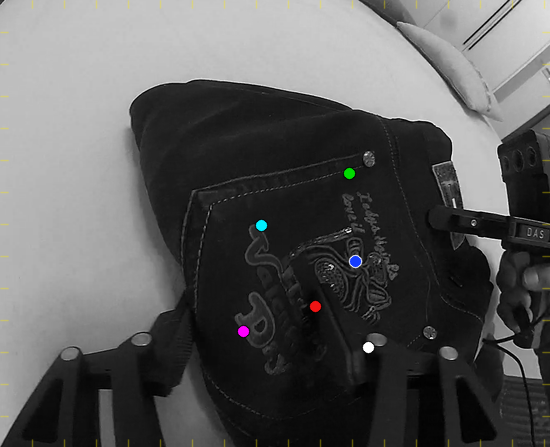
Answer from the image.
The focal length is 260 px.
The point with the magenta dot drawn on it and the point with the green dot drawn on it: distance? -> About 0.10 m
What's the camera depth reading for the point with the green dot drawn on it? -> About 0.15 m
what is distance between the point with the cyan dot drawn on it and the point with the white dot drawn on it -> About 0.06 m
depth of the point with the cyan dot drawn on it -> About 0.10 m
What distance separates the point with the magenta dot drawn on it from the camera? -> About 0.09 m
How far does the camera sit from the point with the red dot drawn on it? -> About 0.11 m
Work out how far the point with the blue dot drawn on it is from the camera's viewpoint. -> About 0.13 m
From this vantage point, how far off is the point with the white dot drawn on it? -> About 0.07 m
